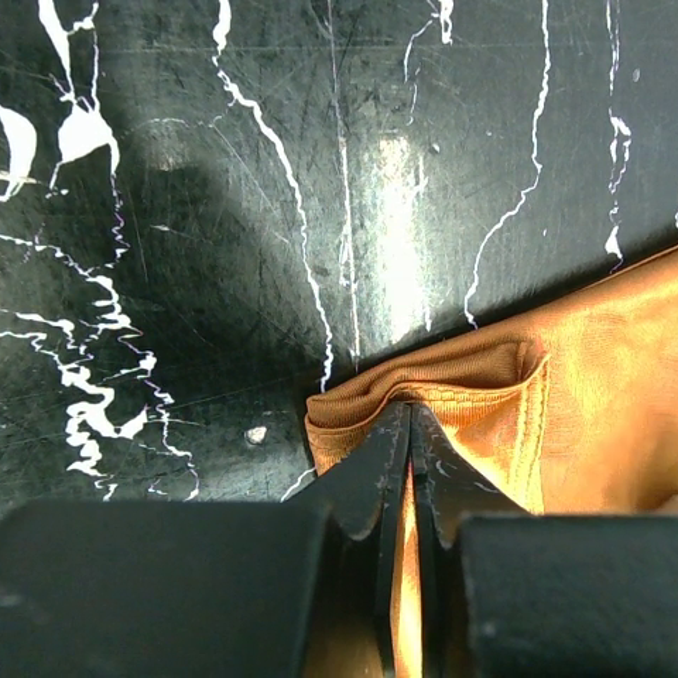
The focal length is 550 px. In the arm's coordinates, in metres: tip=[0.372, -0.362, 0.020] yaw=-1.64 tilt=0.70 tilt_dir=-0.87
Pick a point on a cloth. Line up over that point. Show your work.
Cloth: at (598, 401)
Spot straight below the gripper: (394, 403)
Gap right in the picture ≈ 0.075 m
Gap up in the picture ≈ -0.016 m
Picture right, in the arm's axes = (cos(yaw), sin(yaw)) = (cos(-1.64), sin(-1.64)) = (-0.069, -0.998)
Picture up, in the arm's axes = (-sin(yaw), cos(yaw)) = (0.998, -0.069)
Move = gap right * picture right + gap up * picture up = 0.075 * (-0.069, -0.998) + (-0.016) * (0.998, -0.069) = (-0.021, -0.074) m
Goal = tip + move = (0.372, -0.362) + (-0.021, -0.074) = (0.351, -0.436) m
Length of the move = sqrt((-0.021)^2 + (-0.074)^2) = 0.077 m
Already lined up (within 0.02 m)? 0.077 >= 0.02, so no
